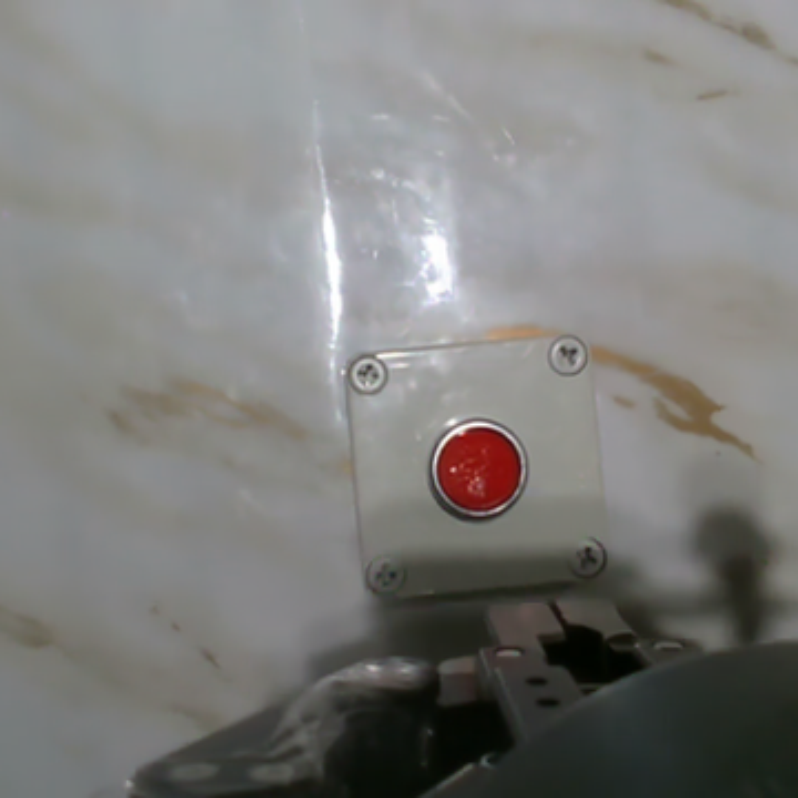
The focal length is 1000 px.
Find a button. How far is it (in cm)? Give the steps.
Location: (482, 466)
Edges: (478, 422), (478, 517)
Size in the image = 517 - 422 = 95 px
Actual size ≈ 2.8 cm
Depth = focal length · actual size / size in the image = 1000 · 2.8 / 95 = 29.5 cm
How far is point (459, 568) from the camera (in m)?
0.295
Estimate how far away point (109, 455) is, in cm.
38.2
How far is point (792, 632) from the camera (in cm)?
38.0
